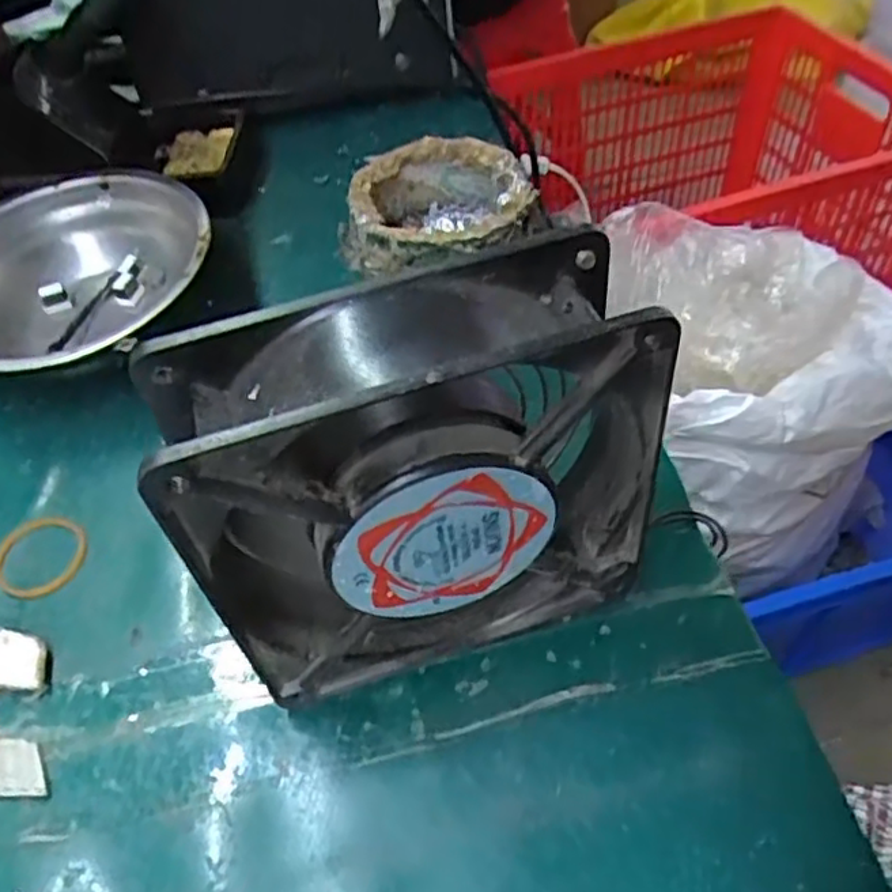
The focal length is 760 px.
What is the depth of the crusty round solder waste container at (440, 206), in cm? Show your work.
Edges: (342, 242), (536, 192)
True span ≈ 9.4 cm
Span in the image = √((536 − 342)² + (242 − 192)²) = 200 px
Distance = focal length × true span ÷ span in the image = 760 × 9.4 ÷ 200 = 35.7 cm
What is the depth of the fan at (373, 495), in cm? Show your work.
Edges: (137, 489), (679, 344)
True span ≈ 15.6 cm
Span in the image = √((679 − 137)² + (489 − 344)²) = 561 px
Distance = focal length × true span ÷ span in the image = 760 × 15.6 ÷ 561 = 21.1 cm
